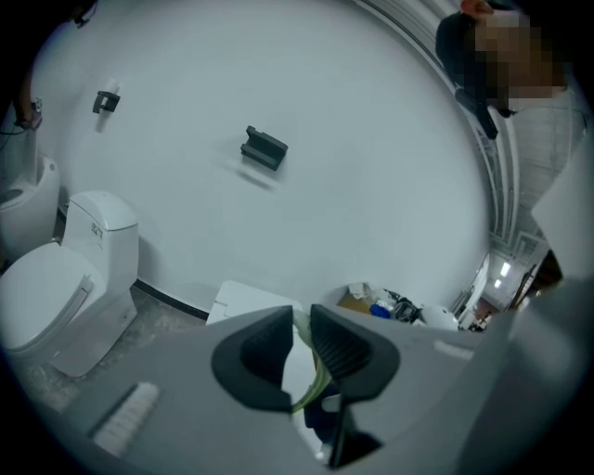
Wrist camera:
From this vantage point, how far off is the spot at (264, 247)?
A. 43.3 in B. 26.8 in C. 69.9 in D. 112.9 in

B. 26.8 in

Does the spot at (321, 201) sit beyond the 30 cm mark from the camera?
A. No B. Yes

B. Yes

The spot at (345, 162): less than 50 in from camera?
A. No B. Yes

B. Yes

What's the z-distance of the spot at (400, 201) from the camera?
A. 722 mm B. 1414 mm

A. 722 mm

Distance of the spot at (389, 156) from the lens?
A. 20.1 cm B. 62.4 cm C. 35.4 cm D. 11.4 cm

B. 62.4 cm

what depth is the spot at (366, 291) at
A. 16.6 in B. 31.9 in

B. 31.9 in

